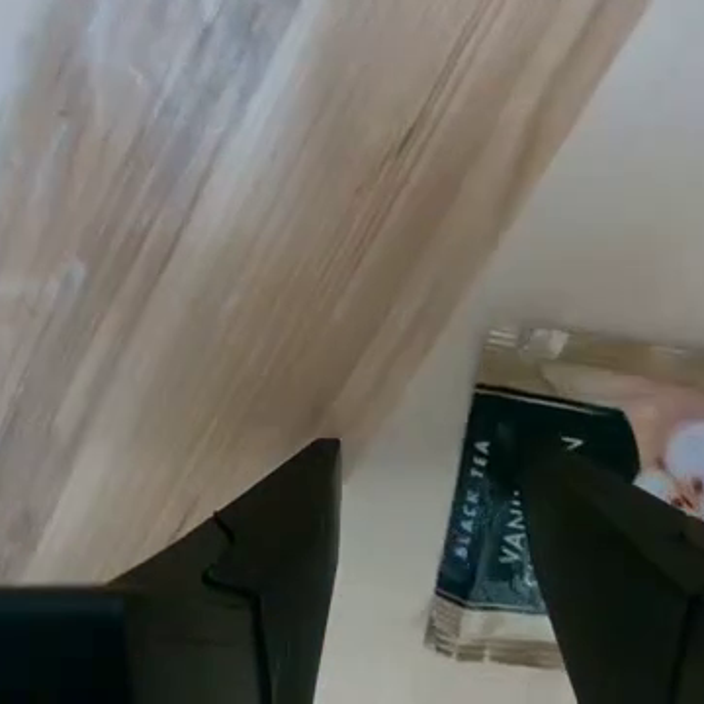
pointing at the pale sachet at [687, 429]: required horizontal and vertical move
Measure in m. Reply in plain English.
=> 0.048 m to the right and 0.003 m up, roughly.
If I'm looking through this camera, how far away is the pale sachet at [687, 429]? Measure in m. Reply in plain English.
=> It's roughly 0.118 m from the lens.
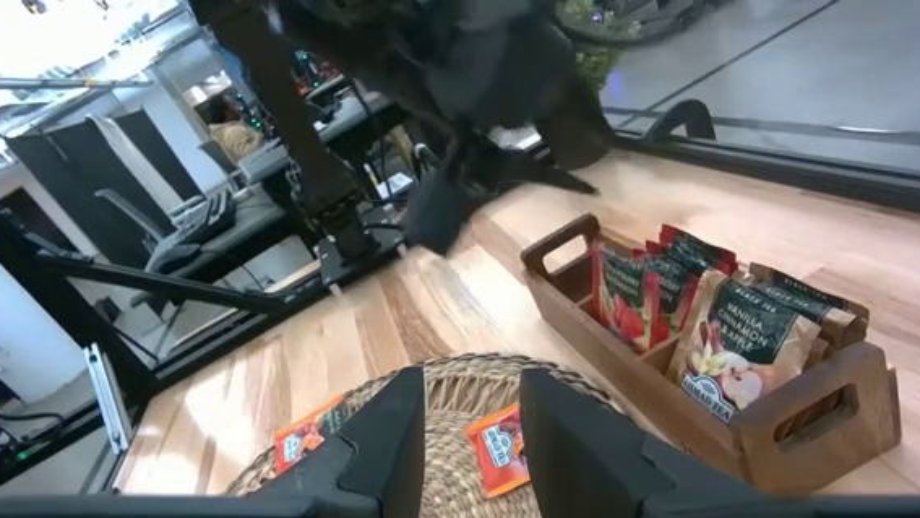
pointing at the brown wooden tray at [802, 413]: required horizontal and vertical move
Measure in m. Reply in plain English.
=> 0.148 m to the right and 0.068 m down, roughly.
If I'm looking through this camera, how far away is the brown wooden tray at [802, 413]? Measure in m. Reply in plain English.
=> It's roughly 0.219 m from the lens.
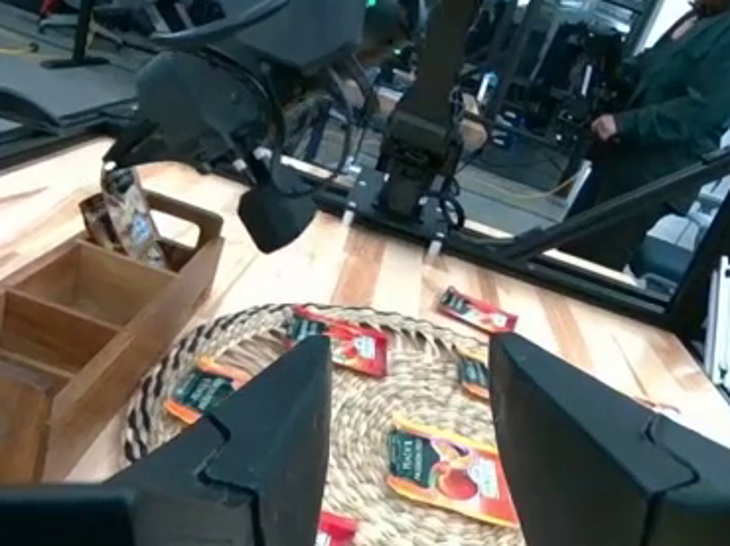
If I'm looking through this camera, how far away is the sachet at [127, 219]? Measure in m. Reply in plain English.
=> It's roughly 0.410 m from the lens.
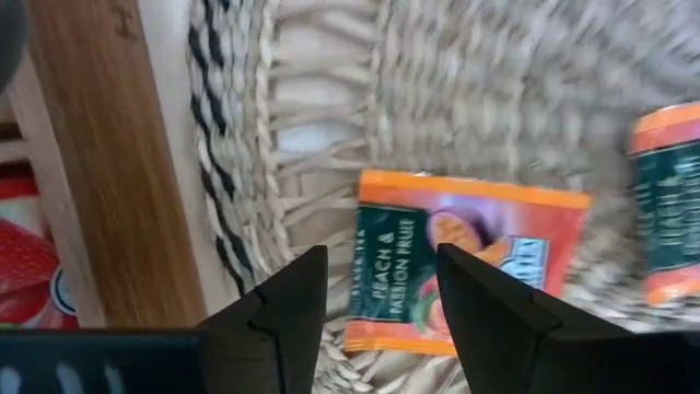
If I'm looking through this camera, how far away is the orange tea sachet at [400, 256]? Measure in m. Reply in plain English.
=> It's roughly 0.124 m from the lens.
